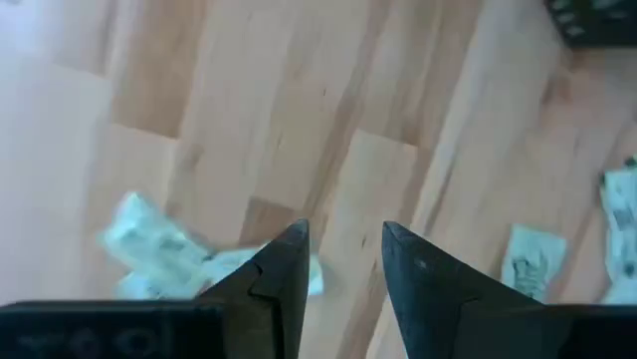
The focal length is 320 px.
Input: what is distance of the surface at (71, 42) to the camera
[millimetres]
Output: 163 millimetres, roughly.
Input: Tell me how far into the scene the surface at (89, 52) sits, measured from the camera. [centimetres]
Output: Around 16.3 centimetres.
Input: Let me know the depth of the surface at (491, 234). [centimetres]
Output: Its depth is about 17.7 centimetres.
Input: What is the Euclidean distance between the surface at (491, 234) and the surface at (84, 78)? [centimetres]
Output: 23.2 centimetres or so.
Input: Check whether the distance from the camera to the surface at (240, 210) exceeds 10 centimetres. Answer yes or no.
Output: Yes.
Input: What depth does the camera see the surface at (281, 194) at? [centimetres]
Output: About 17.4 centimetres from the camera.
